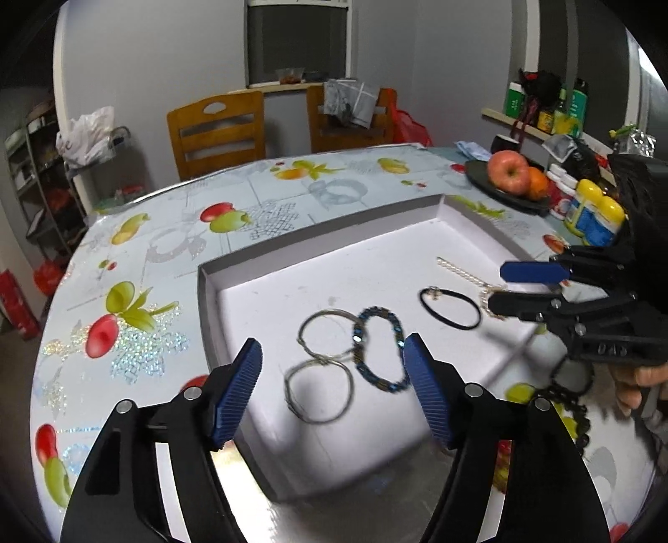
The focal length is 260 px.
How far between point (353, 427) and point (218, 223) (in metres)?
0.289

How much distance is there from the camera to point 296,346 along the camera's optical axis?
0.608 feet

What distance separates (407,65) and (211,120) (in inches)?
41.91

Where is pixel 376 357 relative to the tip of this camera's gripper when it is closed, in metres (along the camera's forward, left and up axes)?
(0.049, -0.031, -0.025)

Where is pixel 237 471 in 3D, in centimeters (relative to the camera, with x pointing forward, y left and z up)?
(11.7, 6.0, -12.1)

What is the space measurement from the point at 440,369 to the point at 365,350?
4.05 inches

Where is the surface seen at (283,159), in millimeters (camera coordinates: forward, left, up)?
(479, 104, 238)

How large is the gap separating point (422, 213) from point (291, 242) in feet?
0.552

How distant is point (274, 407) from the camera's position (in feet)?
0.492

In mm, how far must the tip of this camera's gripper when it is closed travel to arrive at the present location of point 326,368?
52

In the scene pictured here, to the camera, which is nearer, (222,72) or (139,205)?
(139,205)

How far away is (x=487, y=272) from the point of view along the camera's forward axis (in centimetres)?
24.6

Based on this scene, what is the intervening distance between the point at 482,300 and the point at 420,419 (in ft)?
0.438

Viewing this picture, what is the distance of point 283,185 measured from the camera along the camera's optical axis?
393 mm

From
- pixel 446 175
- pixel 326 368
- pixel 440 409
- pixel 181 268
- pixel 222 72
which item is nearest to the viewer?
pixel 440 409

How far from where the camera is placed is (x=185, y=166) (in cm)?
88.8

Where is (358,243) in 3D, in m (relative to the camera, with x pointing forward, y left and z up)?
(0.272, -0.025, 0.035)

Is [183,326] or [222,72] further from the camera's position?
[222,72]

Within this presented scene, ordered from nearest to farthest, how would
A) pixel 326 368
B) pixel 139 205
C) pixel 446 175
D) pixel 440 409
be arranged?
pixel 440 409 < pixel 326 368 < pixel 139 205 < pixel 446 175

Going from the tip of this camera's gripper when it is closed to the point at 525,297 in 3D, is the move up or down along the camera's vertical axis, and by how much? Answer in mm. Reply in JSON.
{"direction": "up", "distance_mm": 21}

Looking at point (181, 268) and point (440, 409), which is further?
point (181, 268)

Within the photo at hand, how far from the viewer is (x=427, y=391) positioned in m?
0.082

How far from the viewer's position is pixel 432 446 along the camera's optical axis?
0.427ft

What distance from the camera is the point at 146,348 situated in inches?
6.90

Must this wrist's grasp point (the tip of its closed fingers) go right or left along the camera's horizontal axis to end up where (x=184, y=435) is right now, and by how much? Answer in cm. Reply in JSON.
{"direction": "left", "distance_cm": 4.1}

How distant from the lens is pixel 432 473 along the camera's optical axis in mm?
117

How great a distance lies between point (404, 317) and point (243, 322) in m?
0.132
